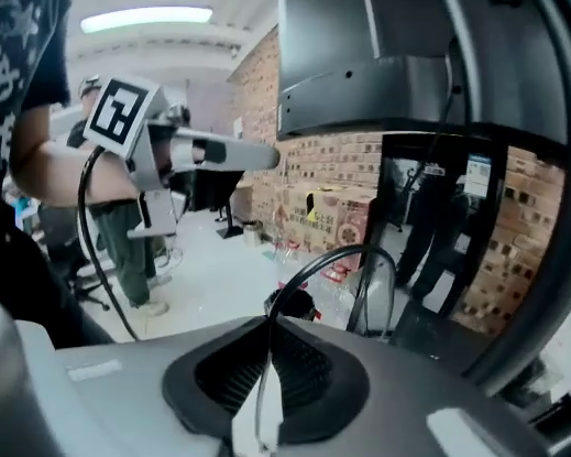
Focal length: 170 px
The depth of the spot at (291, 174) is 1.460m.
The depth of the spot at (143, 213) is 0.137m.
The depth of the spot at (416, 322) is 0.468m.
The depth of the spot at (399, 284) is 0.520m.
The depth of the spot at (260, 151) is 0.149m.
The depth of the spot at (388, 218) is 0.518m.
